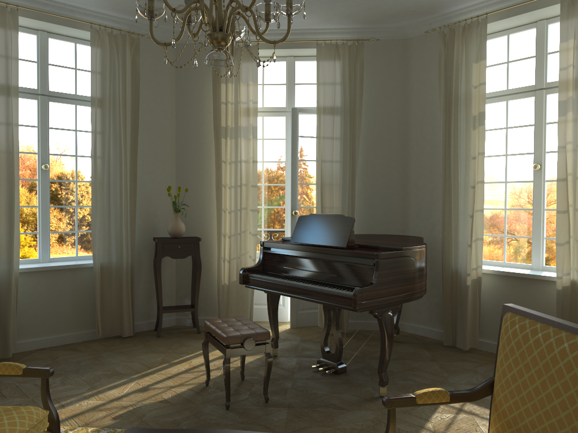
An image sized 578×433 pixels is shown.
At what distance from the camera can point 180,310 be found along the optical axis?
19.0 ft

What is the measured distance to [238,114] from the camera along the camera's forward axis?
19.6 feet

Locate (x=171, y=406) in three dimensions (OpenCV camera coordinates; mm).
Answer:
(-883, 1429, 3754)

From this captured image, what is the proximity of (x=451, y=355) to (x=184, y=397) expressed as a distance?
271 centimetres

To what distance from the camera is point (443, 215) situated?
5342mm

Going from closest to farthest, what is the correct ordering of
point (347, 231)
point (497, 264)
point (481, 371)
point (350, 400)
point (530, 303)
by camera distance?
point (350, 400) → point (347, 231) → point (481, 371) → point (530, 303) → point (497, 264)

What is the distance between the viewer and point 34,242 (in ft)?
17.9

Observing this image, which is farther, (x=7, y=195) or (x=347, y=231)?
(x=7, y=195)

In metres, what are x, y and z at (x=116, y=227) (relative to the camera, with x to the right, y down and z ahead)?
(-1.91, 0.12, 5.55)

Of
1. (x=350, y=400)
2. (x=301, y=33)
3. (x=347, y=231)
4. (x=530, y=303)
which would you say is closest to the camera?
(x=350, y=400)

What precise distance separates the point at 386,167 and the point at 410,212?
0.60 m

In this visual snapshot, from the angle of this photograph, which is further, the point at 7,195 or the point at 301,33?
the point at 301,33

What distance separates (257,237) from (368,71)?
2387 mm

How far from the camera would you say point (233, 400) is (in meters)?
3.88

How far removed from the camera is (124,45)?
18.2 ft

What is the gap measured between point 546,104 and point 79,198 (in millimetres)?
5139

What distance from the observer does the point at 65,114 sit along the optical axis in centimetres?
565

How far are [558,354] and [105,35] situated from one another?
5.28 meters

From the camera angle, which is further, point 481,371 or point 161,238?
point 161,238

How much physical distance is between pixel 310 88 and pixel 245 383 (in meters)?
3.77

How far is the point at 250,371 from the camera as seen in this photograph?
4.56 metres

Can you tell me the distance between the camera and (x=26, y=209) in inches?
213

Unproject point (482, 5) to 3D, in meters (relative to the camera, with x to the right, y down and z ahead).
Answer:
(1.99, -2.17, 5.14)
